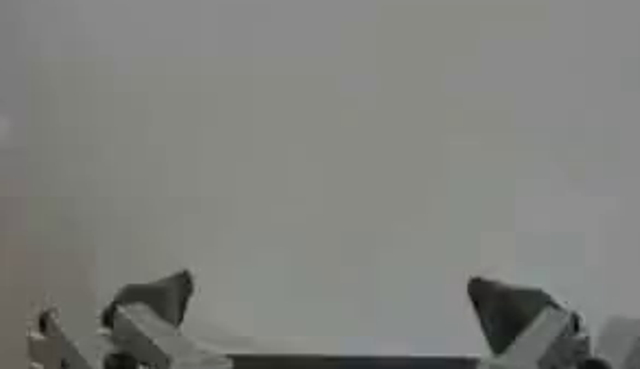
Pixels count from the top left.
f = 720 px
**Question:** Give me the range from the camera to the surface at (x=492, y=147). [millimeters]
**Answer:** Roughly 653 millimeters.

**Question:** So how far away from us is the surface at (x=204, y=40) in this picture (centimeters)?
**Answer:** Estimated at 68.8 centimeters.

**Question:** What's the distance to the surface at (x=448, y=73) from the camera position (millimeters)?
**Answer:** The camera is 646 millimeters from the surface at (x=448, y=73).

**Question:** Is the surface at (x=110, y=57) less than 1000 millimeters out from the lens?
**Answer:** Yes.

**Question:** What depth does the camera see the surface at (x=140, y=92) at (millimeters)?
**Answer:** Estimated at 713 millimeters.

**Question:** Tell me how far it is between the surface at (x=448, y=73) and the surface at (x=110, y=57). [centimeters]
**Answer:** About 33.5 centimeters, straight-line.

